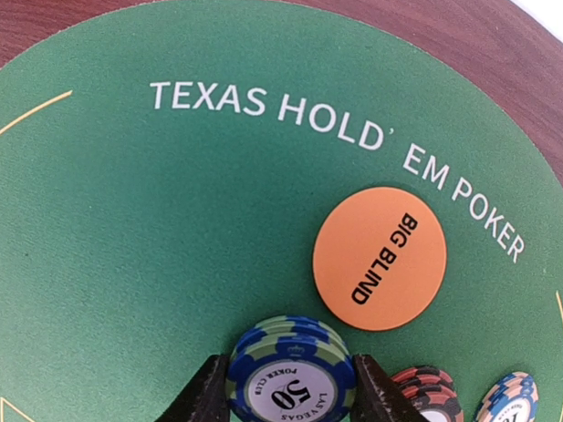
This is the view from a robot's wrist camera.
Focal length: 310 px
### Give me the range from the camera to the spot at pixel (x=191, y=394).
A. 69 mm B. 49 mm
A

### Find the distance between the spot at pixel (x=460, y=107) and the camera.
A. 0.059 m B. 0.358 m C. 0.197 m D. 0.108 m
D

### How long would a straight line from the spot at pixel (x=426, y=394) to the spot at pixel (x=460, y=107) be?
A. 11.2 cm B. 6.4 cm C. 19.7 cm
A

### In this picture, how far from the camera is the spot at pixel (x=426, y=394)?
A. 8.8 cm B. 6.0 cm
A

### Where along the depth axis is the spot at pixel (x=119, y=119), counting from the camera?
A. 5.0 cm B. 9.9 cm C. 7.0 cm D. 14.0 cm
B

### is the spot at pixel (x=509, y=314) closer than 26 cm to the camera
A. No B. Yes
B

